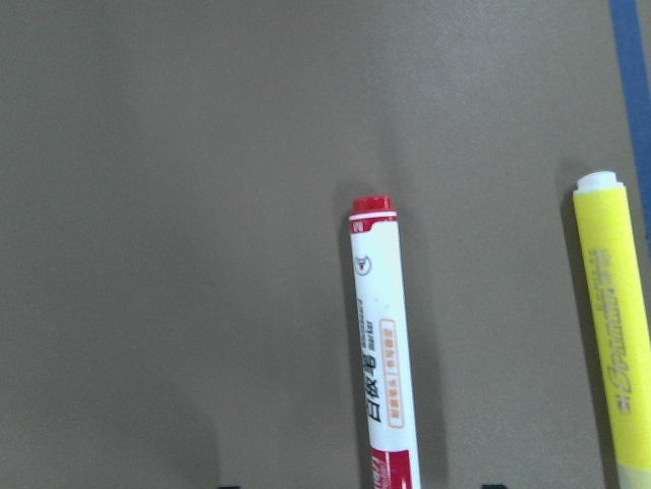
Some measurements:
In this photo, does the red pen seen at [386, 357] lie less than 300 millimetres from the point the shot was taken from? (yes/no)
Yes

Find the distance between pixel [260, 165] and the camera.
165 millimetres

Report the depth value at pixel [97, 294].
163 millimetres

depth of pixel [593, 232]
160 millimetres

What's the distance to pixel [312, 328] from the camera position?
165 millimetres

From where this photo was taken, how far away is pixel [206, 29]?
165 millimetres

